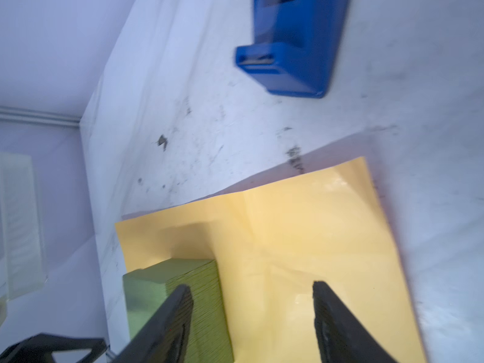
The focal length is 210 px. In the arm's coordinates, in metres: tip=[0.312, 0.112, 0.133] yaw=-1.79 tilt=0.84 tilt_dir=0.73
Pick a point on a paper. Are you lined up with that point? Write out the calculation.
Paper: pixel (300, 230)
Spot straight below the gripper: (336, 239)
Offset right in the picture ≈ -0.033 m
Offset up in the picture ≈ 0.002 m
Picture right, in the arm's axes = (cos(yaw), sin(yaw)) = (cos(-1.79), sin(-1.79)) = (-0.217, -0.976)
Picture up, in the arm's axes = (-sin(yaw), cos(yaw)) = (0.976, -0.217)
Move = offset right * picture right + offset up * picture up = -0.033 * (-0.217, -0.976) + 0.002 * (0.976, -0.217) = (0.009, 0.032) m
Target = tip + move = (0.312, 0.112) + (0.009, 0.032) = (0.321, 0.144) m
Distance to move = sqrt(0.009^2 + 0.032^2) = 0.033 m
Lined up (within 0.02 m)? 0.033 >= 0.02, so no
